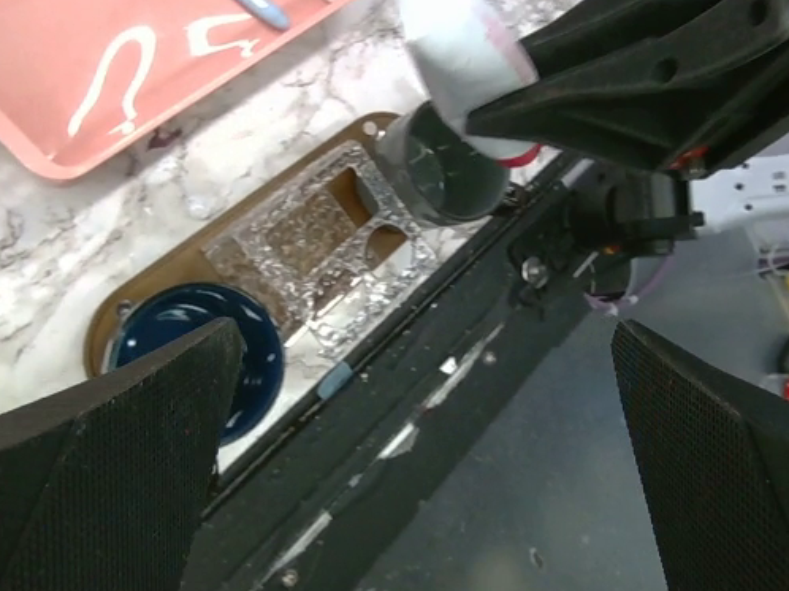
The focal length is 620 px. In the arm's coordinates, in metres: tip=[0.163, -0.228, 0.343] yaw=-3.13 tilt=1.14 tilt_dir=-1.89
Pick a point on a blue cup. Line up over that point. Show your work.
Blue cup: at (186, 308)
Going straight down, the gripper lands at: (160, 346)
Error right in the picture ~ 0.000 m
Error up in the picture ~ 0.022 m
Picture right, in the arm's axes = (cos(yaw), sin(yaw)) = (cos(-3.13), sin(-3.13)) = (-1.000, -0.012)
Picture up, in the arm's axes = (-sin(yaw), cos(yaw)) = (0.012, -1.000)
Move = error right * picture right + error up * picture up = 0.000 * (-1.000, -0.012) + 0.022 * (0.012, -1.000) = (0.000, -0.022) m
Goal = tip + move = (0.163, -0.228) + (0.000, -0.022) = (0.163, -0.250) m
Distance to move = sqrt(0.000**2 + (-0.022)**2) = 0.022 m
Lined up before the move (within 0.02 m)? 0.022 >= 0.02, so no
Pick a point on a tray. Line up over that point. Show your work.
Tray: at (84, 32)
Going straight down, the gripper lands at: (160, 346)
Error right in the picture ~ -0.062 m
Error up in the picture ~ 0.205 m
Picture right, in the arm's axes = (cos(yaw), sin(yaw)) = (cos(-3.13), sin(-3.13)) = (-1.000, -0.012)
Picture up, in the arm's axes = (-sin(yaw), cos(yaw)) = (0.012, -1.000)
Move = error right * picture right + error up * picture up = -0.062 * (-1.000, -0.012) + 0.205 * (0.012, -1.000) = (0.064, -0.204) m
Goal = tip + move = (0.163, -0.228) + (0.064, -0.204) = (0.227, -0.432) m
Distance to move = sqrt(0.064**2 + (-0.204)**2) = 0.214 m
Lined up before the move (within 0.02 m)? 0.214 >= 0.02, so no
